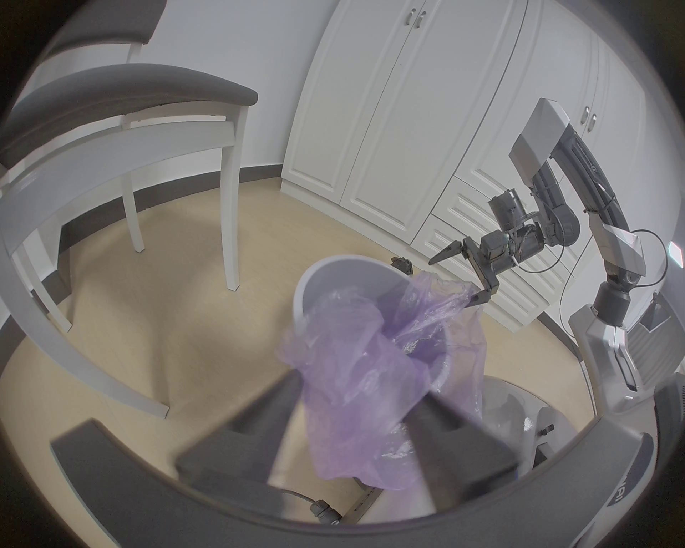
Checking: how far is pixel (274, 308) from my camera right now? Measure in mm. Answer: ~457 millimetres.
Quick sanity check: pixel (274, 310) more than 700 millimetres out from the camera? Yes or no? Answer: No.
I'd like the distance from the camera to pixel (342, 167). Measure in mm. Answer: ~786 millimetres.
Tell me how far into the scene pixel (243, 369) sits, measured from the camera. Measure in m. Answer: ~0.324 metres.
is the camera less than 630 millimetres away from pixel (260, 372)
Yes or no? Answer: Yes.
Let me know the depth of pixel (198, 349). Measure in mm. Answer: ~311 millimetres.
